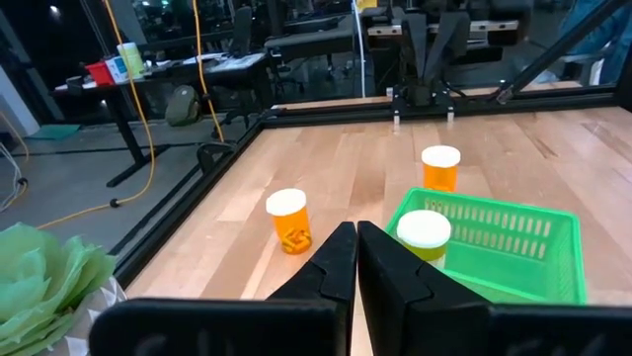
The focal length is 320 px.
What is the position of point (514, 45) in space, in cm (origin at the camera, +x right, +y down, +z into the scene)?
(22.7, -15.7, 36.7)

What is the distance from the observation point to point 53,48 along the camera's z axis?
349.6 centimetres

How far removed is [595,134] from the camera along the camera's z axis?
507 mm

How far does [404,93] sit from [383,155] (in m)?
0.194

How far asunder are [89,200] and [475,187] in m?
2.737

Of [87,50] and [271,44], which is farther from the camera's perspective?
[87,50]

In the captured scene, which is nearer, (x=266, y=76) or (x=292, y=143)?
(x=292, y=143)

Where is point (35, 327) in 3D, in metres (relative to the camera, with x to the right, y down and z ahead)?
(-0.134, 0.069, 0.150)

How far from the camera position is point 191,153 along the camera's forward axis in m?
2.861

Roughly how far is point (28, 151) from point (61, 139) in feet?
1.122

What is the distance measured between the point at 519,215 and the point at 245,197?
0.366 m

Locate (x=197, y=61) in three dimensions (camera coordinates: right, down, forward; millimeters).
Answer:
(-748, -733, 1953)

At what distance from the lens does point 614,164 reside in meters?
0.432

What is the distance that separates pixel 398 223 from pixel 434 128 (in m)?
0.388

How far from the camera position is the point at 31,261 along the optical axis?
0.582 feet

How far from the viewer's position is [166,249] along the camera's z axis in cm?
41.6

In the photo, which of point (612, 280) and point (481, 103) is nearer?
point (612, 280)

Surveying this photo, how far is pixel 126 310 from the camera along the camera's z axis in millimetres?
36

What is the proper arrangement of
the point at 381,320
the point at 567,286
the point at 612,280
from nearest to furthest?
the point at 381,320 < the point at 567,286 < the point at 612,280

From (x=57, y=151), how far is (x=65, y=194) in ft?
4.375

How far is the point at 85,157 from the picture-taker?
317.1 centimetres

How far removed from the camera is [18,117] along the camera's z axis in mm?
3615

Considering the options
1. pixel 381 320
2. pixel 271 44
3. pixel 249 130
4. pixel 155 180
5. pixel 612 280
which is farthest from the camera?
pixel 155 180
